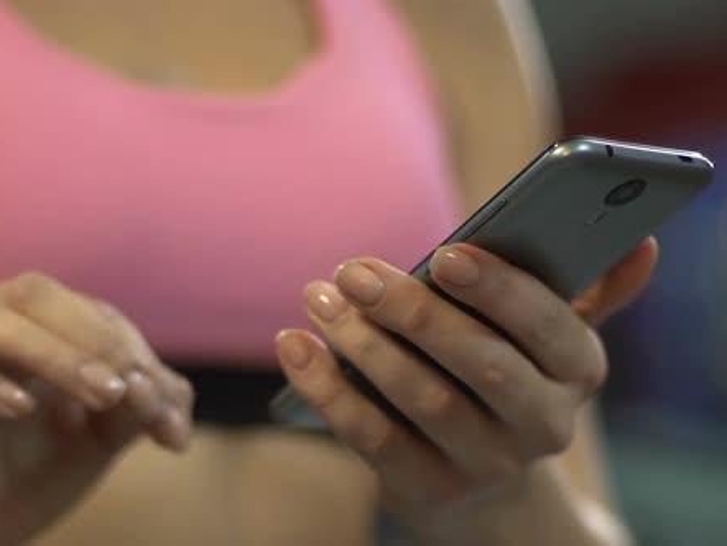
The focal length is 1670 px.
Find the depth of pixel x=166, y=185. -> Approximately 605 mm
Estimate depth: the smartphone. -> Approximately 473 mm
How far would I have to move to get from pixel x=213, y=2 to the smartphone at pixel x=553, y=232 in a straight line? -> Approximately 265 mm
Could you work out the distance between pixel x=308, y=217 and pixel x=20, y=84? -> Approximately 118 mm
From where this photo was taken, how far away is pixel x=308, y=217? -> Approximately 632 mm
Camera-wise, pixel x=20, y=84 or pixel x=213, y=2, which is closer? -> Pixel x=20, y=84
